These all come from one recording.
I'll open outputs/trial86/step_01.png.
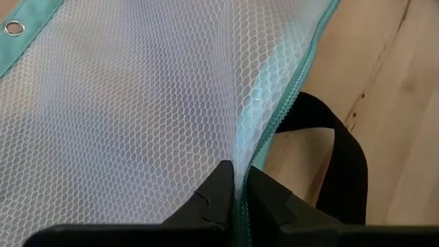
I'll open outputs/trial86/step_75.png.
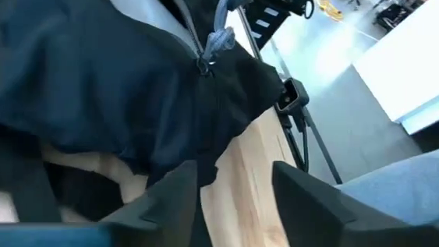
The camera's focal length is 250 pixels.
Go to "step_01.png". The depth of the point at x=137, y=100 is 19.7 cm.
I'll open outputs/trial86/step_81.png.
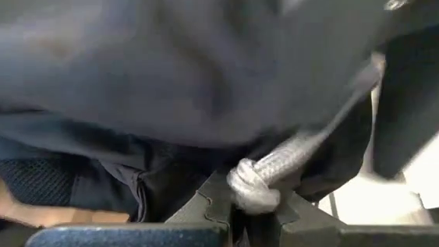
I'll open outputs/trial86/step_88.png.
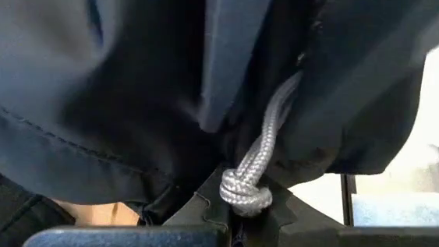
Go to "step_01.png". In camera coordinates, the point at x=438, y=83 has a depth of 32.7 cm.
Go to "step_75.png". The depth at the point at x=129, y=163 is 22.5 cm.
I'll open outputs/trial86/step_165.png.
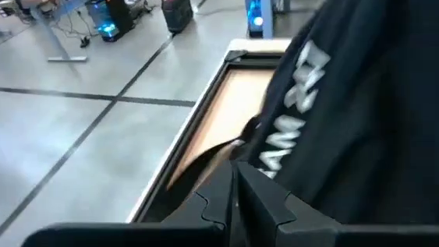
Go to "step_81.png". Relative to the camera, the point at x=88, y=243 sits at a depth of 3.3 cm.
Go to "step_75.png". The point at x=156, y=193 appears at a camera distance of 7.1 cm.
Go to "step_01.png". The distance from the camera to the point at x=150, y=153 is 18.2 cm.
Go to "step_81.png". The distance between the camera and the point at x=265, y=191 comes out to 7.3 cm.
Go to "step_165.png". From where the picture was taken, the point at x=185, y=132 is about 58.4 cm away.
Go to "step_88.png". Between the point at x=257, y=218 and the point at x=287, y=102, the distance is 3.7 cm.
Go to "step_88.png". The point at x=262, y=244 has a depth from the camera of 7.0 cm.
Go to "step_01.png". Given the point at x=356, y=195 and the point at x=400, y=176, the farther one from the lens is the point at x=400, y=176.
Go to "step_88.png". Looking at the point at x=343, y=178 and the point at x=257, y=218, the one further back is the point at x=343, y=178.
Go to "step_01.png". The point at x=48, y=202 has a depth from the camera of 17.8 cm.
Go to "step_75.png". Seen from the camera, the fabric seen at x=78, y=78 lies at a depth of 17.9 cm.
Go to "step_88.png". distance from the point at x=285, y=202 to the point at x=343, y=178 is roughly 27.3 cm
